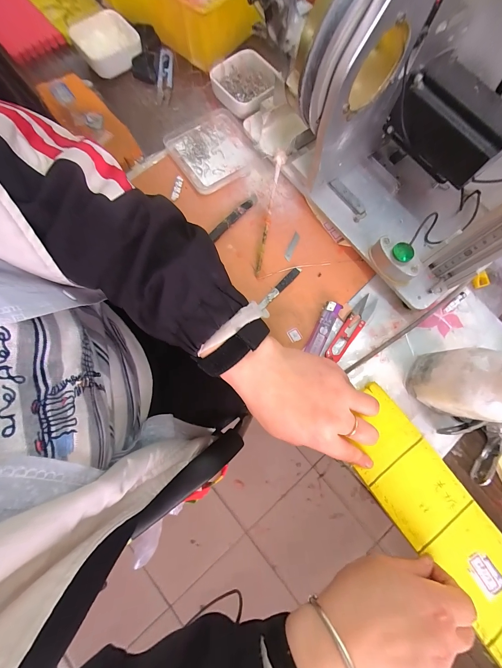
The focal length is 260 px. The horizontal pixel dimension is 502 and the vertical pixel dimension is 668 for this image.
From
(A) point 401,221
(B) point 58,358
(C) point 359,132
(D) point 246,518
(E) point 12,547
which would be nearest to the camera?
(E) point 12,547

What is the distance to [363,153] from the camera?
33.3 cm

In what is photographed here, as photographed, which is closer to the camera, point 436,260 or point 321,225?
point 436,260

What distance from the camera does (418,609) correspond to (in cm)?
20.6

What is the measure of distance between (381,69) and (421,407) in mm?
358

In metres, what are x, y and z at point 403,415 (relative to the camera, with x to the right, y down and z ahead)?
(0.170, 0.091, 0.294)

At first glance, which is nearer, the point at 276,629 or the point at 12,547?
the point at 12,547

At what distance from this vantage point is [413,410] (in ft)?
1.00

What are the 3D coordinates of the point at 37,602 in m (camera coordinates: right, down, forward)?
(-0.115, 0.145, 0.145)

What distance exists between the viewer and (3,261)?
19.5 centimetres

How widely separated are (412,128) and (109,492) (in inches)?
18.59

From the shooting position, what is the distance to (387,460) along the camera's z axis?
28.2 cm

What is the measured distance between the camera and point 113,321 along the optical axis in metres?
0.36

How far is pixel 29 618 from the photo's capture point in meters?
0.14

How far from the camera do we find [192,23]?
0.36 metres

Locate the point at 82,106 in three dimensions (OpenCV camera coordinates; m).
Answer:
(-0.241, -0.328, 0.382)

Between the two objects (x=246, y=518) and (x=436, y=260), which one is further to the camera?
(x=246, y=518)

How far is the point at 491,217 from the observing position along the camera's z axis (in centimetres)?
23.5

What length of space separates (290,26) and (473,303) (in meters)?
0.37

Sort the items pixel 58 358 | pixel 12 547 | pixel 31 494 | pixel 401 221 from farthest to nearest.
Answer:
pixel 401 221, pixel 58 358, pixel 31 494, pixel 12 547

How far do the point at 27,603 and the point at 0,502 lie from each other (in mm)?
54

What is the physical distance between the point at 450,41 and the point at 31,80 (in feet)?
1.78

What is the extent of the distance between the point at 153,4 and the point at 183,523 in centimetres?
121.0
